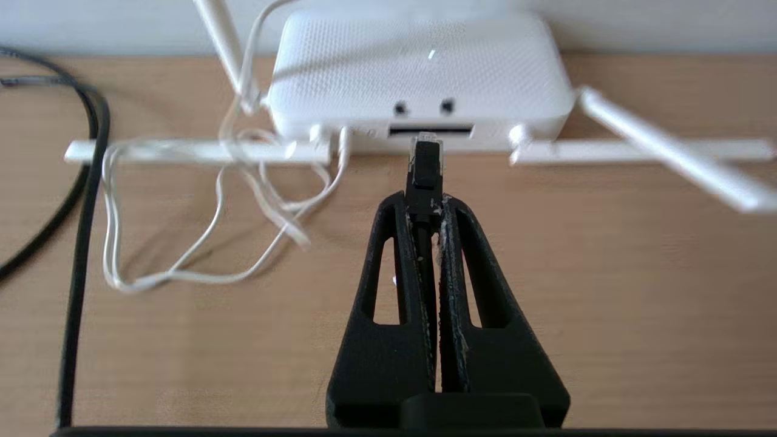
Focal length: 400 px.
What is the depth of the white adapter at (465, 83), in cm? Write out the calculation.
Actual span: about 19.8 cm
Edge pixels: (272, 82), (569, 84)
Span in pixels = sqrt((569 - 272)^2 + (84 - 82)^2) = 297 px
Distance from the camera = focal length * actual span / span in pixels = 400 * 19.8 / 297 = 26.7 cm
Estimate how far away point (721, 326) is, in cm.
22.8
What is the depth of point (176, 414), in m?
0.205
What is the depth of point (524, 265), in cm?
24.3
